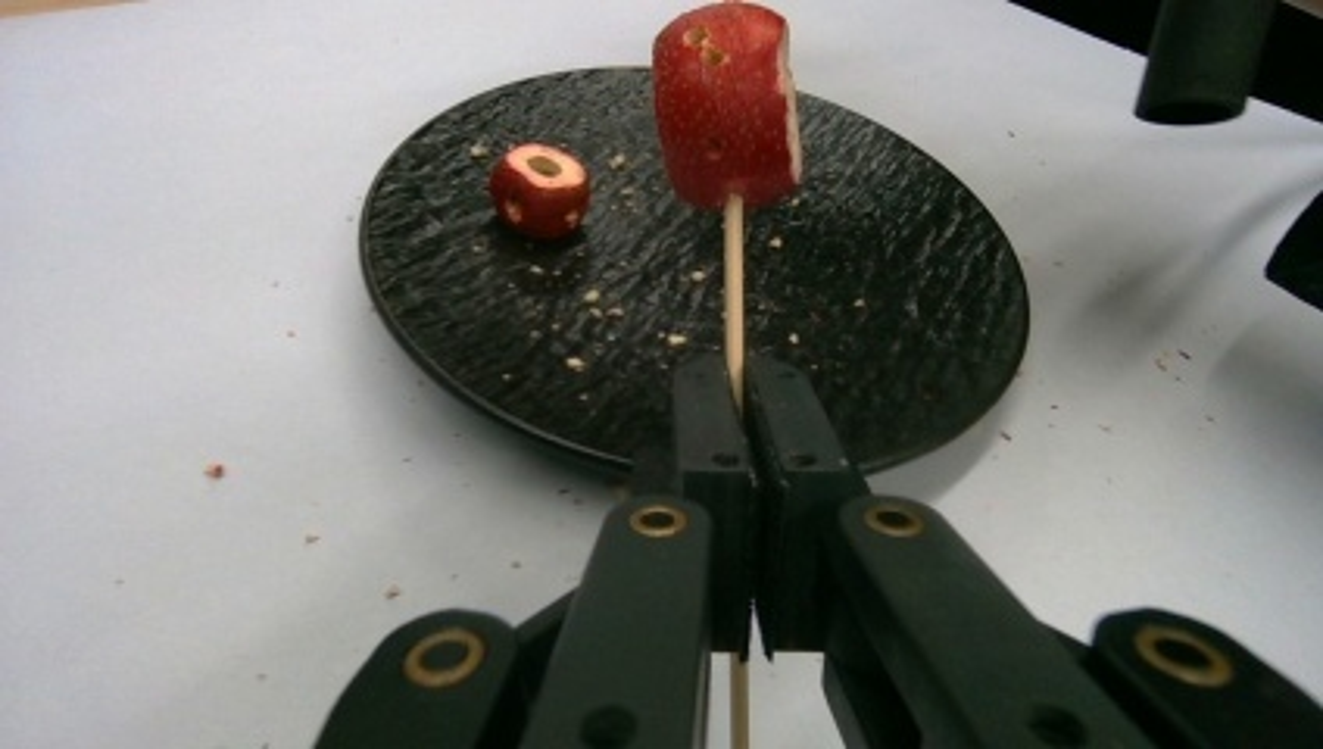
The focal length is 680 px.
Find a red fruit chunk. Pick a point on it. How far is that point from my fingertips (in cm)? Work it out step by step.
Where the fingertips would meet: at (720, 419), depth ≈ 11.4 cm
Red fruit chunk: at (722, 85), depth ≈ 9.5 cm
Forward = object depth - fingertip depth = 9.5 - 11.4 = -1.9 cm
Right of the fingertips ≈ -0.1 cm
Down from the fingertips ≈ -4.8 cm
Straight-line distance = sqrt(forward^2 + right^2 + down^2) = sqrt((-1.9)^2 + (-0.1)^2 + (-4.8)^2) = 5.2 cm
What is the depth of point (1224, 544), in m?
0.180
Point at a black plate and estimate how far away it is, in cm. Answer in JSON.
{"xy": [887, 301], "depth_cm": 21.7}
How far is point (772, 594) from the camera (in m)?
0.079
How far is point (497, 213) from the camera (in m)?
0.217
